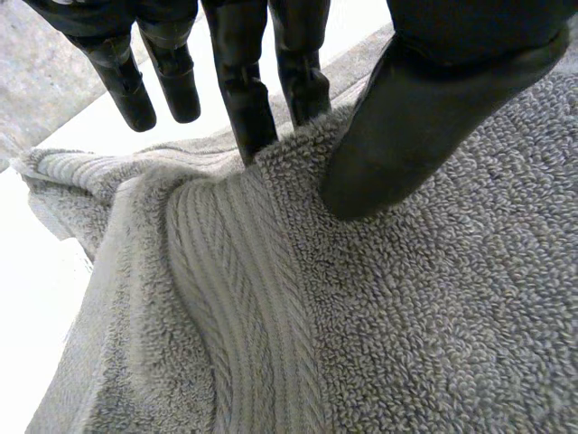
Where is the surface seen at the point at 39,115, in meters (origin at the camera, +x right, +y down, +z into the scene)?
(-0.393, -0.164, 0.550)

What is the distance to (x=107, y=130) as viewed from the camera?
1.561ft

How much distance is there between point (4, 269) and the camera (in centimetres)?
32.7

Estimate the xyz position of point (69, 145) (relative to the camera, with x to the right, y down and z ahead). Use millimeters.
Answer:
(-309, -105, 494)

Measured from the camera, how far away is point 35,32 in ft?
1.752

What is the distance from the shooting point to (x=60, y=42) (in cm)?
56.1

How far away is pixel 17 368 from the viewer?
0.816 feet

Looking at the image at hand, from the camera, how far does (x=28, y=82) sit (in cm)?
53.4

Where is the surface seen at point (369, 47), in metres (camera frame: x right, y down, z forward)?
(0.068, -0.147, 0.301)

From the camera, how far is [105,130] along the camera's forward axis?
479 millimetres

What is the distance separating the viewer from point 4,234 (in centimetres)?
36.9

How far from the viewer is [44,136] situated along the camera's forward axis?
21.96 inches
